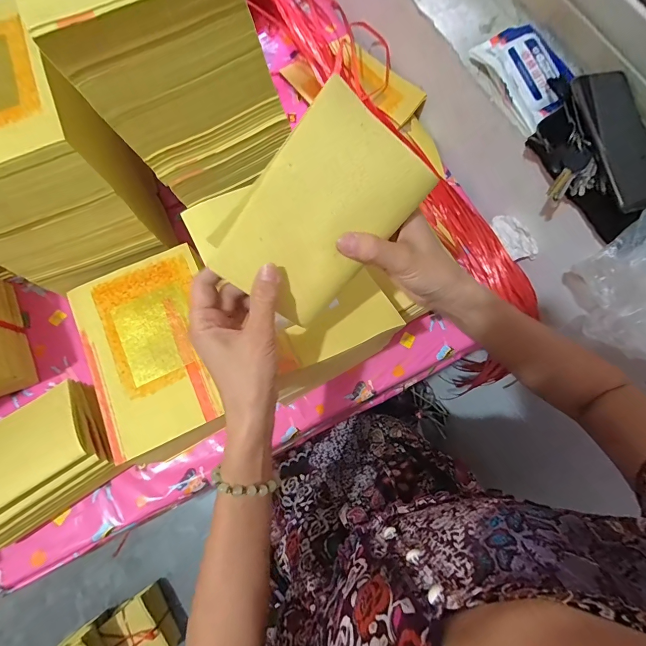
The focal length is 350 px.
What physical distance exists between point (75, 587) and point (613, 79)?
1.608 meters

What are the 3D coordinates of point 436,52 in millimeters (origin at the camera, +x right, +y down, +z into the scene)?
(175, -417, 547)

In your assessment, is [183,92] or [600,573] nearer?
[600,573]

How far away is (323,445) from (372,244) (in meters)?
0.468

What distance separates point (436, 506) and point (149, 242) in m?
0.454

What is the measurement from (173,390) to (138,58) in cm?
32.7

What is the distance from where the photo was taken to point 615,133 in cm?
45.3

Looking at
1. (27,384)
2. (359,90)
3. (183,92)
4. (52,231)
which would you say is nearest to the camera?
(183,92)

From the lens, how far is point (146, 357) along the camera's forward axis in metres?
0.427

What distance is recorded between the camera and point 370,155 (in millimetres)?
258

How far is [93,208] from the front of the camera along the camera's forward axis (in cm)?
39.7

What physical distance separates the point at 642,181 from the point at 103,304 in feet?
2.267

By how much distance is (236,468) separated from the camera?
0.879 ft

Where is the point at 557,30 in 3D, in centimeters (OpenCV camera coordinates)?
(31.8, -39.7, 48.1)

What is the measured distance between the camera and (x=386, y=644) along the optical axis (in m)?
0.221

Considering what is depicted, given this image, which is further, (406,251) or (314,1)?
(314,1)

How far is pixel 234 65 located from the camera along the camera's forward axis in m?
0.342

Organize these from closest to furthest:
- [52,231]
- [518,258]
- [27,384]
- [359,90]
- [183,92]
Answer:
[183,92]
[52,231]
[27,384]
[518,258]
[359,90]

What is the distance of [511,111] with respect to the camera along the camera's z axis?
0.473 meters

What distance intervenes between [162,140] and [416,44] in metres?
0.464

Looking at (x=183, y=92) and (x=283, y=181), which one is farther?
(x=183, y=92)

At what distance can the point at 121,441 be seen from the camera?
1.287ft

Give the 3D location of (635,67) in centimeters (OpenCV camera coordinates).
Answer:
(36.7, -30.0, 41.7)
